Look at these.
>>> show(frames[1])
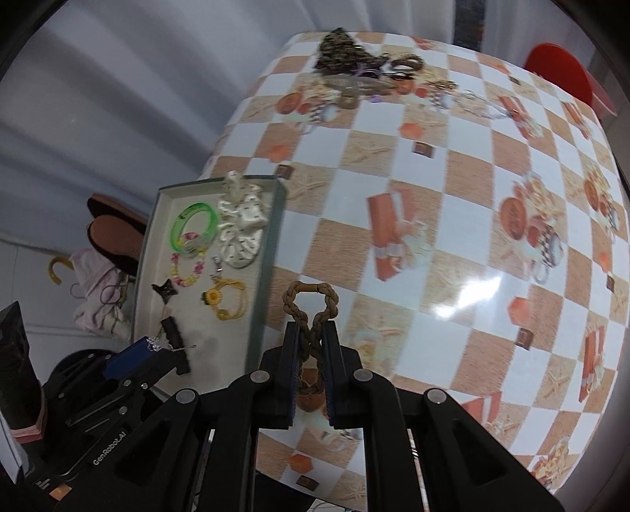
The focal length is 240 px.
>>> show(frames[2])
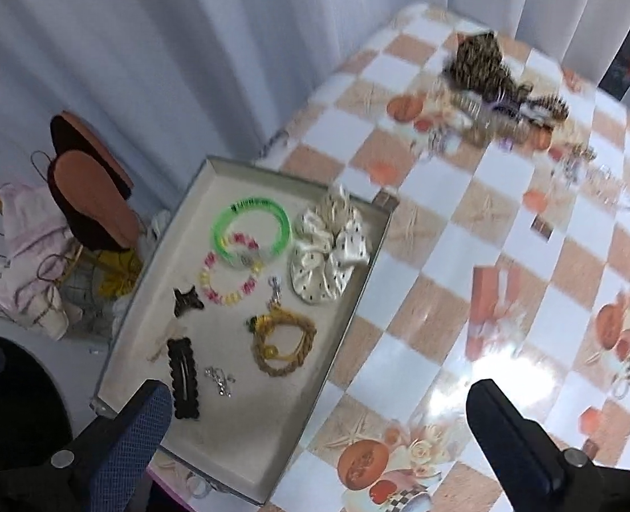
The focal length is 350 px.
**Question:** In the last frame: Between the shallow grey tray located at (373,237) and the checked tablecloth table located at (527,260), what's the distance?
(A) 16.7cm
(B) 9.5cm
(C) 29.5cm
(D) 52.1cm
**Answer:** A

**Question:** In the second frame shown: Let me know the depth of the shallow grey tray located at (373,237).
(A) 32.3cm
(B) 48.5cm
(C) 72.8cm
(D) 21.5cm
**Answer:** A

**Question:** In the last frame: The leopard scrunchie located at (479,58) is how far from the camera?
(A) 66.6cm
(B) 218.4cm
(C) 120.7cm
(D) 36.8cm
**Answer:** D

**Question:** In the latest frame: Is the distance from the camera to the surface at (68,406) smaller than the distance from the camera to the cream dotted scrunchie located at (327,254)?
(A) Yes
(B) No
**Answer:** B

